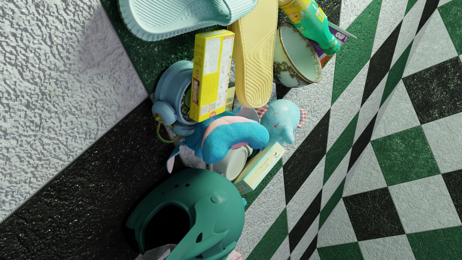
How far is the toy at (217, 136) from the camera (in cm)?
66.0
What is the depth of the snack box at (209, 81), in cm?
57.8
